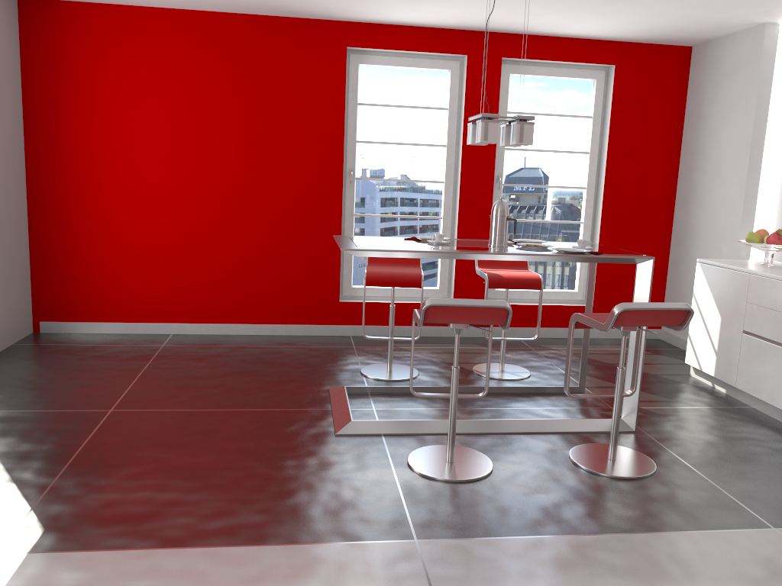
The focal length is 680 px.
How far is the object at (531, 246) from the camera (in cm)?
394.5
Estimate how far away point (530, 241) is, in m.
4.231
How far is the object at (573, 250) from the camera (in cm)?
374.1
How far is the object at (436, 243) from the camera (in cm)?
393.9
